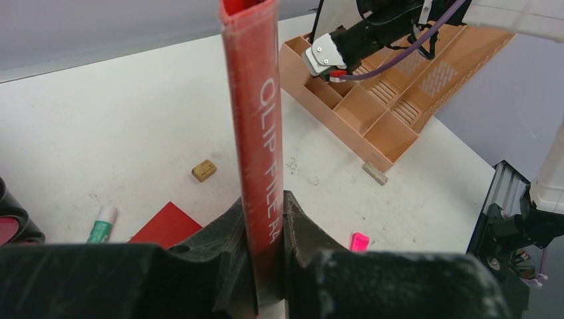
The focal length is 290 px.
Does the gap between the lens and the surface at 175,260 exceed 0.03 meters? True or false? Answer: True
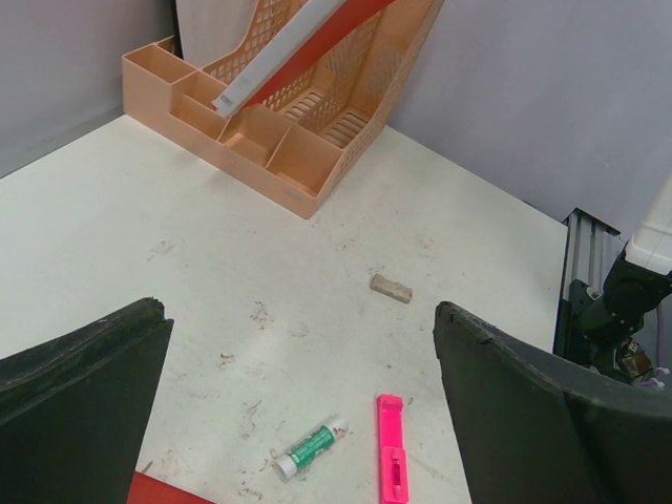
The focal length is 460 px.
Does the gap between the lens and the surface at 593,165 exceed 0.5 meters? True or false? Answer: True
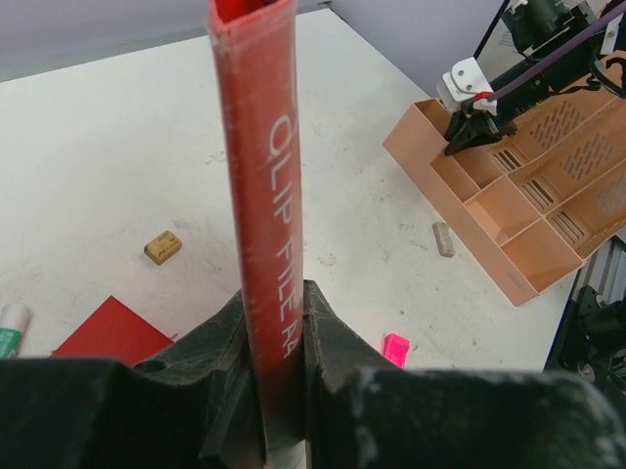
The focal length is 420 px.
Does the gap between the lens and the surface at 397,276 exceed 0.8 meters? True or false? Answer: False
